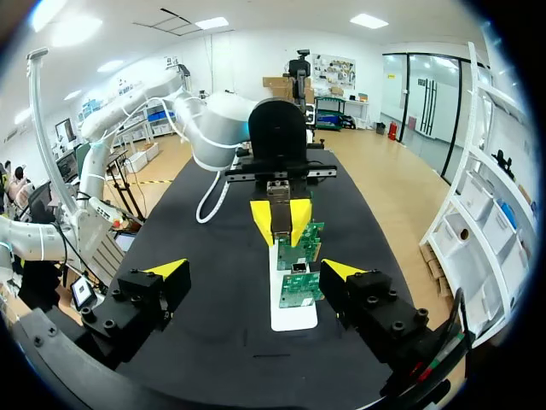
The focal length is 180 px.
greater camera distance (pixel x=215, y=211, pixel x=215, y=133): Pixel x=215, y=211
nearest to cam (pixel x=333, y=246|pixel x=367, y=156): Pixel x=333, y=246
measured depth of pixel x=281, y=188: 11.1 centimeters
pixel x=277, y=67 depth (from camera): 325.5 centimeters
